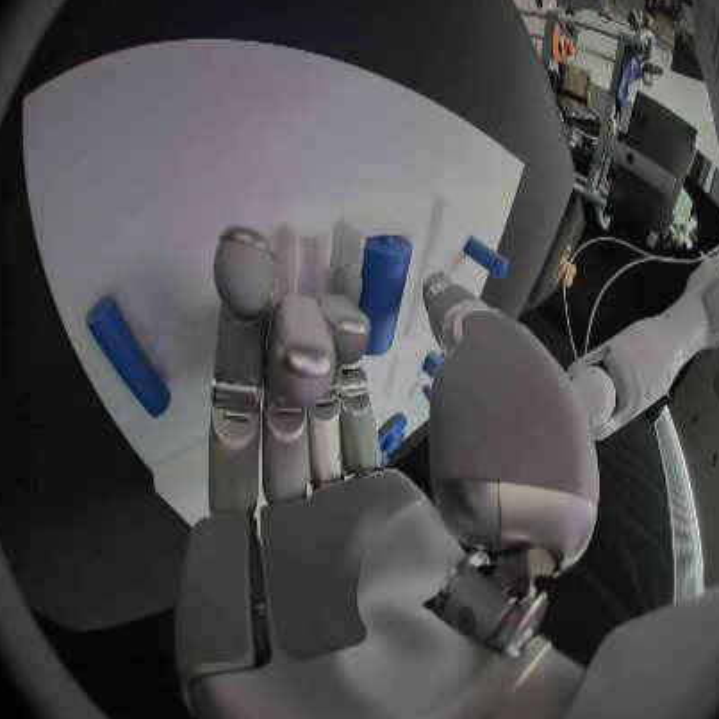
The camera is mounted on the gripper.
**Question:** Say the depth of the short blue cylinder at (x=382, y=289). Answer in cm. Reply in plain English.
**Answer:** From where the picture was taken, the short blue cylinder at (x=382, y=289) is about 12.8 centimetres away.

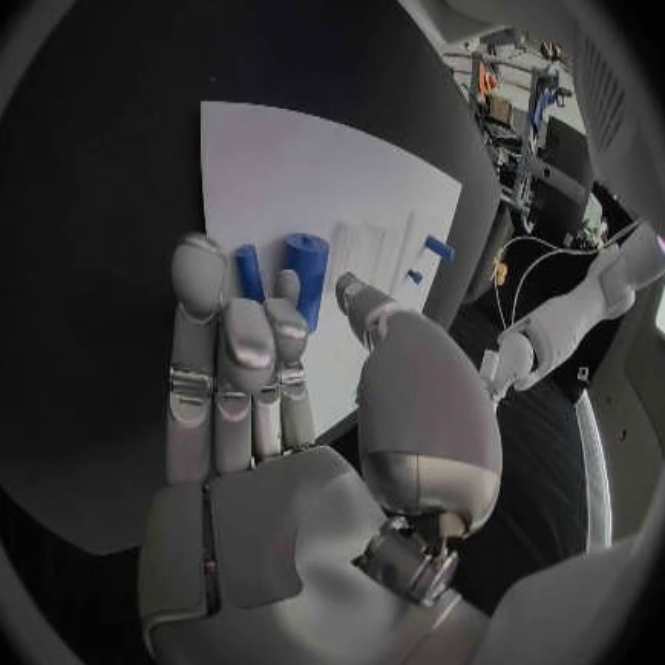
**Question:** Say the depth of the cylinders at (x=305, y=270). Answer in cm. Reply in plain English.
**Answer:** From where the picture was taken, the cylinders at (x=305, y=270) is about 13.6 centimetres away.

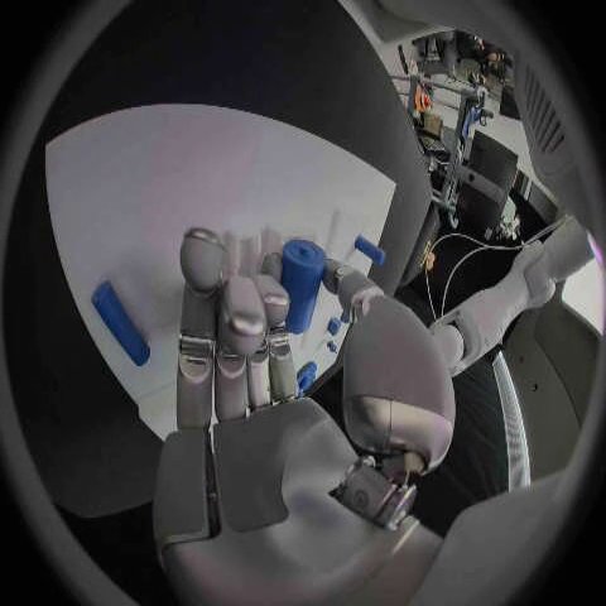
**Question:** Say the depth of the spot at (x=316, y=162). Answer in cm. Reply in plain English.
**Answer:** From where the picture was taken, the spot at (x=316, y=162) is about 13.0 centimetres away.

